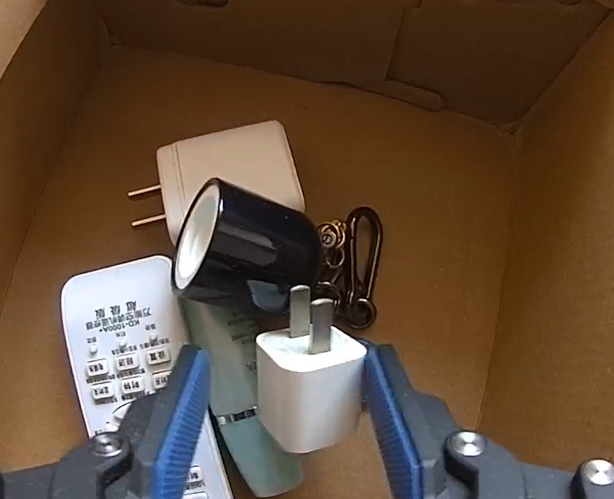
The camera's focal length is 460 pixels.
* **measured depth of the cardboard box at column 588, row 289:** 119 millimeters
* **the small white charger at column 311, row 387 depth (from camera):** 112 millimeters
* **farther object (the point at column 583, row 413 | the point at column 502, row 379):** the point at column 502, row 379
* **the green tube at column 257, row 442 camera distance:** 144 millimeters
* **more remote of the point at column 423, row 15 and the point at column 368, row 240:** the point at column 368, row 240
